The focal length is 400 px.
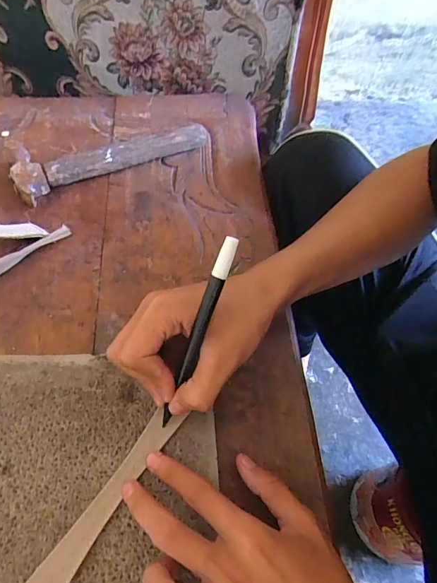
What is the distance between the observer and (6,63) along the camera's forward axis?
549mm

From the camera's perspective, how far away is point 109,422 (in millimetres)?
269

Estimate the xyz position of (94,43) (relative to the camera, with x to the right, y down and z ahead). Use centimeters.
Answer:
(-15.3, -29.3, 51.5)

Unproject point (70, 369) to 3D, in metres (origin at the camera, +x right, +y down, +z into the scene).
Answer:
(-0.115, 0.060, 0.289)

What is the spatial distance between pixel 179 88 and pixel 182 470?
0.49 m

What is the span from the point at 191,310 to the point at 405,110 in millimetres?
1394

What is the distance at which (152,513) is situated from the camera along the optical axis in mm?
209

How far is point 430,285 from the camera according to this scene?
435mm

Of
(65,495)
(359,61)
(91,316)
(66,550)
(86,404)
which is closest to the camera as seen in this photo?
(66,550)

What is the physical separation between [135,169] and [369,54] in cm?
113.8

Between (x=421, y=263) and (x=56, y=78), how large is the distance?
1.663ft

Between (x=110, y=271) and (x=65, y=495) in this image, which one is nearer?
(x=65, y=495)

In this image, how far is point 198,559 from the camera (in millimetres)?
195

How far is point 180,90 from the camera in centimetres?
55.8

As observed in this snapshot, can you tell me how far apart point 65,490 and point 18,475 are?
0.113 feet

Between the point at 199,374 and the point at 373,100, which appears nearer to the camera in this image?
the point at 199,374

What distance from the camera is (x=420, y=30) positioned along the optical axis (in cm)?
127.7

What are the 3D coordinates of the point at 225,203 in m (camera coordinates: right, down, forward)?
(0.005, -0.088, 0.435)

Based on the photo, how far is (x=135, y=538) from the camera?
0.745 feet

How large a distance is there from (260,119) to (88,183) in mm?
269

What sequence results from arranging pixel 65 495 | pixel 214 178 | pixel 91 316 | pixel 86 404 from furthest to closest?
pixel 214 178 > pixel 91 316 > pixel 86 404 > pixel 65 495

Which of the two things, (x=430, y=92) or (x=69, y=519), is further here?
(x=430, y=92)

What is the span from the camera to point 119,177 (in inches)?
17.33
